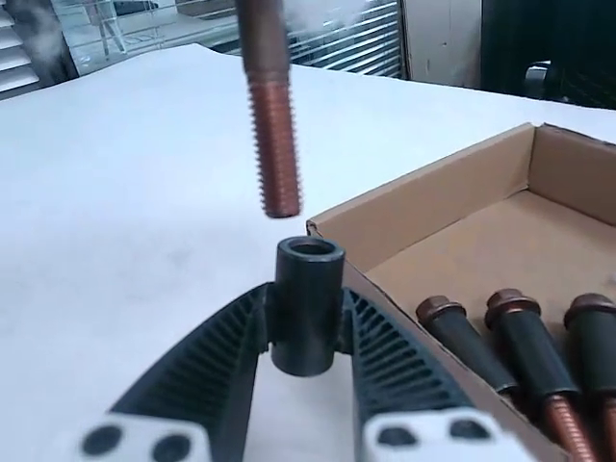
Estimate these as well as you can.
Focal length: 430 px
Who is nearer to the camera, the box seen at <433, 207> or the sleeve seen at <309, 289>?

The sleeve

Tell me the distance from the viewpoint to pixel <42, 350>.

18.2 centimetres

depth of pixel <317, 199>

26.8 centimetres

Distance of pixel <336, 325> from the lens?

12.3 centimetres

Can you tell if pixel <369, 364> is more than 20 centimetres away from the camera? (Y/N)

N

